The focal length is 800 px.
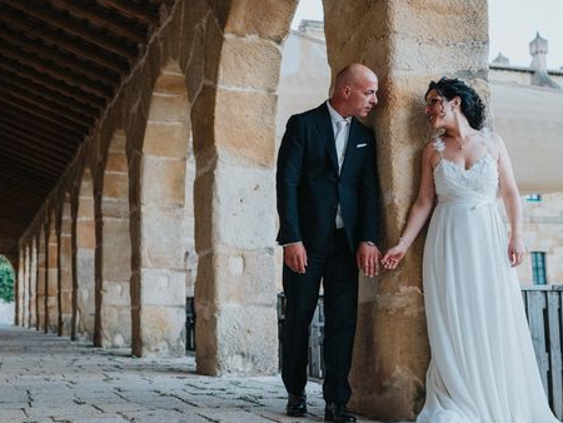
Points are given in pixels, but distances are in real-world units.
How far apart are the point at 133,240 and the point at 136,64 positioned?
1801 mm

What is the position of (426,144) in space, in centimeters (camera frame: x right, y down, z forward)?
(57, -27, 321)

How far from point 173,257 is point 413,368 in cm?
480

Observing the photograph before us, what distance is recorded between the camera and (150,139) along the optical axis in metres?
7.52

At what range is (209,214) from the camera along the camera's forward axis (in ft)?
17.9

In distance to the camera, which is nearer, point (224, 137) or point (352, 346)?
point (352, 346)

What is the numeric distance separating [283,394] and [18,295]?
23858mm

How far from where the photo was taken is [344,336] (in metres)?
3.15

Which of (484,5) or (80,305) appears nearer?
(484,5)

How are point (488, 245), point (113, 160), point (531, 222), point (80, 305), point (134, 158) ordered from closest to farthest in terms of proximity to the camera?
point (488, 245), point (134, 158), point (113, 160), point (80, 305), point (531, 222)

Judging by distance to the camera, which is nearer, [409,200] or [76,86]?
[409,200]

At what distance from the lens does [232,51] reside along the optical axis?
17.8ft

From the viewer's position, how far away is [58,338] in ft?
40.3

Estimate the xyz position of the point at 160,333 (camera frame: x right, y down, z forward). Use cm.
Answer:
(-112, 114, 743)

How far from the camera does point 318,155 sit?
10.5ft

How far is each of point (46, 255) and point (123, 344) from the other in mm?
6995

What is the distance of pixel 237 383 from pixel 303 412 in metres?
1.57

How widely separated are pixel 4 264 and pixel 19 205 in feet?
49.8

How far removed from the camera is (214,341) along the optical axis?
5.38 meters

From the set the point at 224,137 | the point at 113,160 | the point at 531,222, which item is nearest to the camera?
the point at 224,137

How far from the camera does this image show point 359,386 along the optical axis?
3.34 metres

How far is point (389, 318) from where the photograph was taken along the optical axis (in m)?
3.14

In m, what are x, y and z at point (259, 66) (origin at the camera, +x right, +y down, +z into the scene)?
(-0.15, -0.99, 5.52)
